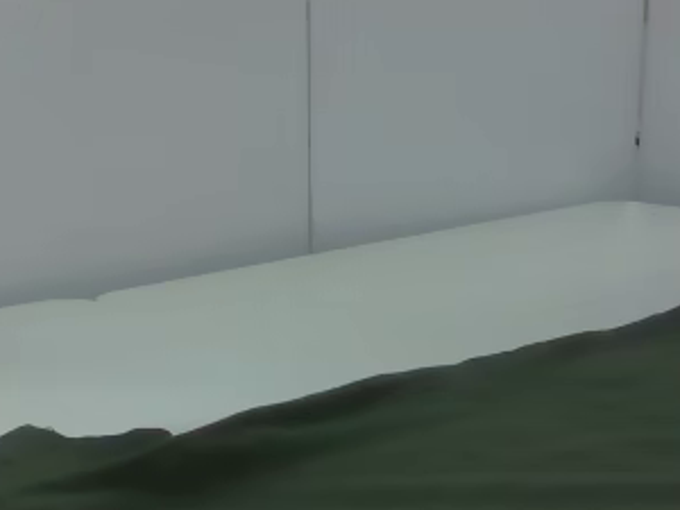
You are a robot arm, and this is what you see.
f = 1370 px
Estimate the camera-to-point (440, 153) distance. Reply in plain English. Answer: It's roughly 1.22 metres from the lens.
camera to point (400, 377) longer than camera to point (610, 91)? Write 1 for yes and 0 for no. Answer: 0
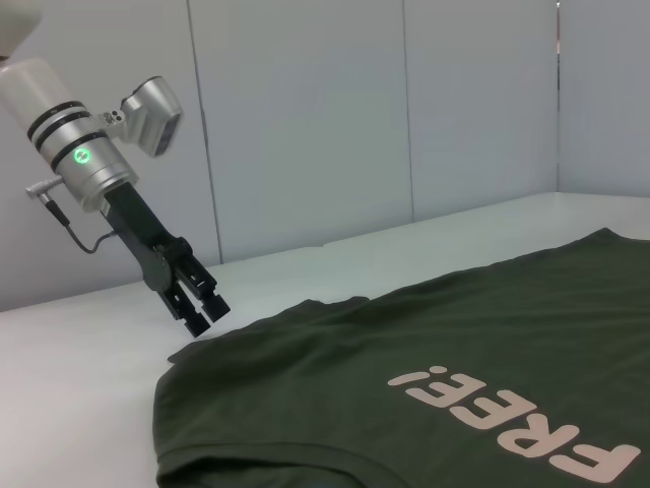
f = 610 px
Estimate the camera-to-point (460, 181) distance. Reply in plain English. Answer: It's roughly 1.21 metres from the lens.
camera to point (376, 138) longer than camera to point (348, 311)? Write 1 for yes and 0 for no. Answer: 1
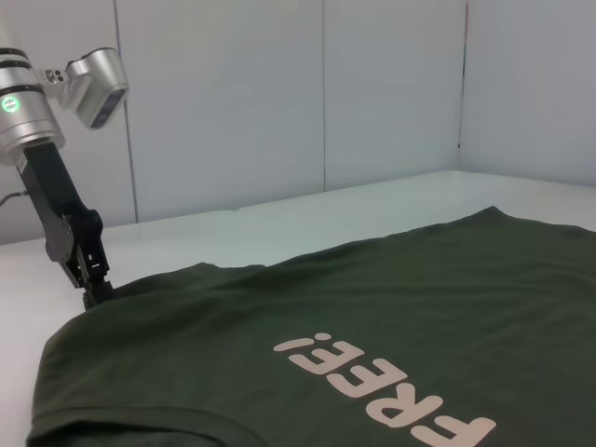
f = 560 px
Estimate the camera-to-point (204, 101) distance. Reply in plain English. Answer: It's roughly 0.95 metres from the lens.
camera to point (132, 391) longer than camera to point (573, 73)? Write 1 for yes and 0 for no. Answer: 0
